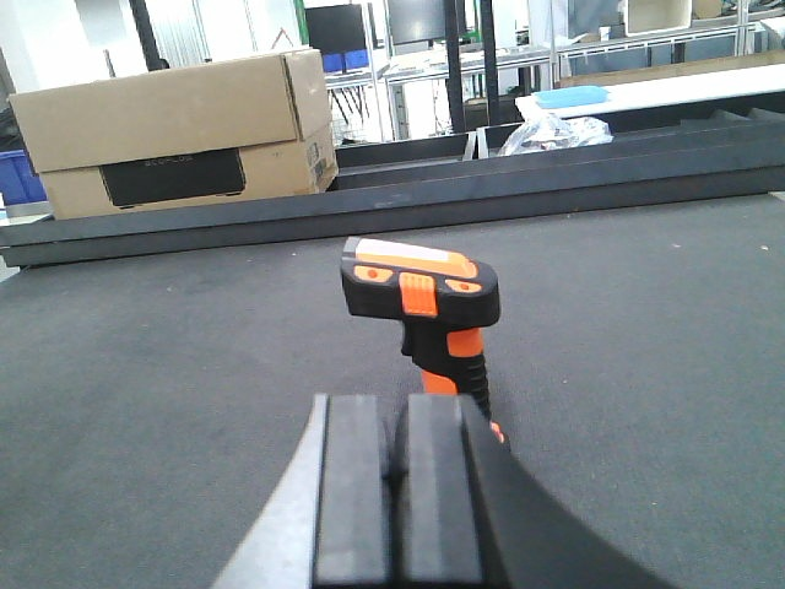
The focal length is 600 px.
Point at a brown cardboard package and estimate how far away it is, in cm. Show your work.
Position in the image: (227, 131)
Edge pixels: (33, 163), (330, 117)
Span in pixels = sqrt((330 - 33)^2 + (163 - 117)^2) = 301 px
True span: about 52.8 cm
Distance = focal length * true span / span in pixels = 600 * 52.8 / 301 = 105.2 cm
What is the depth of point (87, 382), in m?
0.676
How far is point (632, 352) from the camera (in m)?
0.570
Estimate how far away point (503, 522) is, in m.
0.078
